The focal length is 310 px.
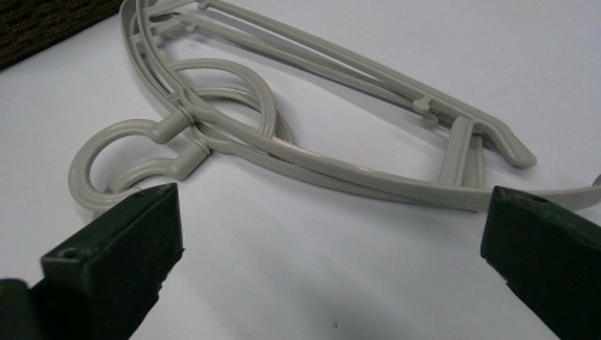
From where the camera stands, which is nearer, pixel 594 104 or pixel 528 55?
pixel 594 104

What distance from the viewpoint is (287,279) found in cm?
15.1

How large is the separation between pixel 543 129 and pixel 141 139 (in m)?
0.268

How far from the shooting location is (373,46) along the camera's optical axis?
25.7 centimetres

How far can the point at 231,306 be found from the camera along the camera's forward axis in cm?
14.6

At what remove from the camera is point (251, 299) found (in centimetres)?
14.7

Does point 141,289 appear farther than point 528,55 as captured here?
No

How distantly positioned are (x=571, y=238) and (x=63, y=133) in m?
0.298

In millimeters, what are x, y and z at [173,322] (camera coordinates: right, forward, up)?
(-60, 145, -72)

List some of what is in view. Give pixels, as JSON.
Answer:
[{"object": "stacked hangers", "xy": [312, 150]}]

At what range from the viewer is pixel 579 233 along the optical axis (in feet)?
0.206

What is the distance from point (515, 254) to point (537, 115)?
16.3 centimetres

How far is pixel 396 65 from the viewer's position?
240mm

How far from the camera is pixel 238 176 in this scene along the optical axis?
192mm

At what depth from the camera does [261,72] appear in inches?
9.94

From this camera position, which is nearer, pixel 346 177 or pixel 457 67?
pixel 346 177

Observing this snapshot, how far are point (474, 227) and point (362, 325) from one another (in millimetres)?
76

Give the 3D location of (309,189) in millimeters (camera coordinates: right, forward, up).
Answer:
(6, 182, -11)
